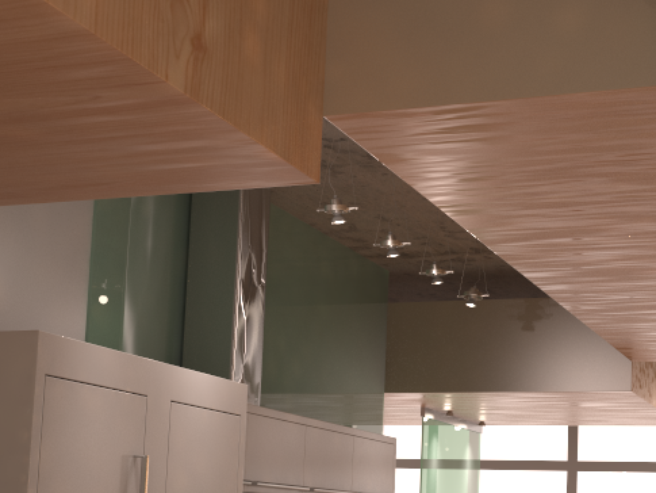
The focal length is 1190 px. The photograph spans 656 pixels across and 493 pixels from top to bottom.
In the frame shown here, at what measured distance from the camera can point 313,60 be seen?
10.0 feet

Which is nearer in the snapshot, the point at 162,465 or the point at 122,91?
the point at 122,91

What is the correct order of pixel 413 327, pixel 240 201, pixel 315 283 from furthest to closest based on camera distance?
1. pixel 413 327
2. pixel 315 283
3. pixel 240 201

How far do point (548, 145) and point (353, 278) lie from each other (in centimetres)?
397

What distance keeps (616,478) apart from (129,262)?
7.25 m

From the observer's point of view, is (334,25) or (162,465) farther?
(162,465)

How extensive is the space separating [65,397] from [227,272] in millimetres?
1877

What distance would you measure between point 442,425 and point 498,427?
3.25 metres

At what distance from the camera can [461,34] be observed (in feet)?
9.76

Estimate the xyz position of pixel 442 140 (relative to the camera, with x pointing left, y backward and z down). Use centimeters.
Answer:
(-31, -320, -28)

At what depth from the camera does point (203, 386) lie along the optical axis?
4130 millimetres

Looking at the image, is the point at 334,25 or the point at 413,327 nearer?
the point at 334,25

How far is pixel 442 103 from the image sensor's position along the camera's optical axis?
2.95 metres

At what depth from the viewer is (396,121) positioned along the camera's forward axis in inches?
121

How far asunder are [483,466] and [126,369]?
8.32 meters

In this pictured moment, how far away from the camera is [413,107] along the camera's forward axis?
299 centimetres

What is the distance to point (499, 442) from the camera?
455 inches

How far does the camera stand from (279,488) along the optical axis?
205 inches

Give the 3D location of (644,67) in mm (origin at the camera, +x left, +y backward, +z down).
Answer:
(-727, -2759, -411)

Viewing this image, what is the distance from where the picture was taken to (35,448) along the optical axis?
3313mm

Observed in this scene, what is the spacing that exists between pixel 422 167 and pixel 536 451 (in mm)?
8428

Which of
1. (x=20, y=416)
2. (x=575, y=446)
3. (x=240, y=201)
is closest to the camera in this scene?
(x=20, y=416)

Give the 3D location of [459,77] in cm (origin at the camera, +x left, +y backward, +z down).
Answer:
(-32, -295, -41)
